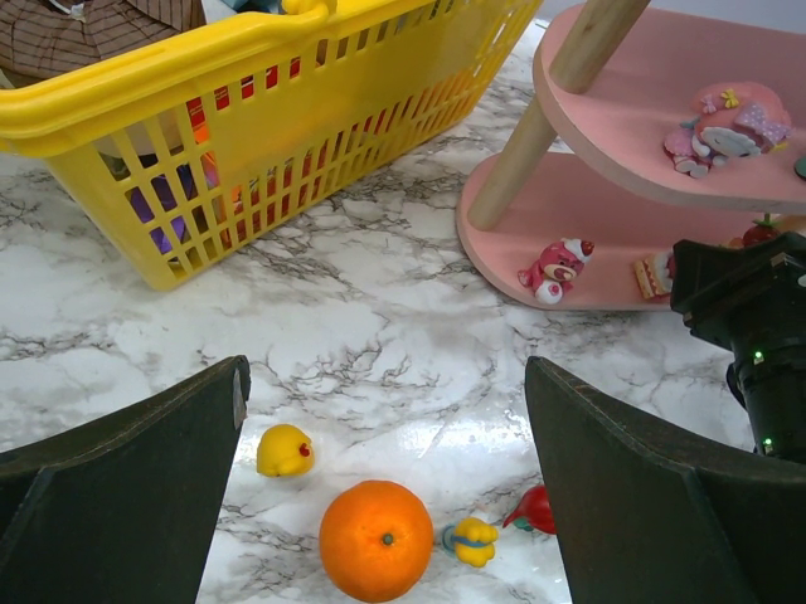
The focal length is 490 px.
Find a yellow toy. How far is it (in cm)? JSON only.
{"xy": [286, 451], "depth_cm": 32.6}
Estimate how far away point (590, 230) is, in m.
0.496
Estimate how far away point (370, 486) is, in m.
0.333
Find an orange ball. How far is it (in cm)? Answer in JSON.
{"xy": [375, 540], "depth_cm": 30.2}
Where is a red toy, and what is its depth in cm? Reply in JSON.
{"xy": [534, 510], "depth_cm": 36.0}
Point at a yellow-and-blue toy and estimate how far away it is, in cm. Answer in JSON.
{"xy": [469, 540], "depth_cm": 33.4}
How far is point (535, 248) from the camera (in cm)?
47.2
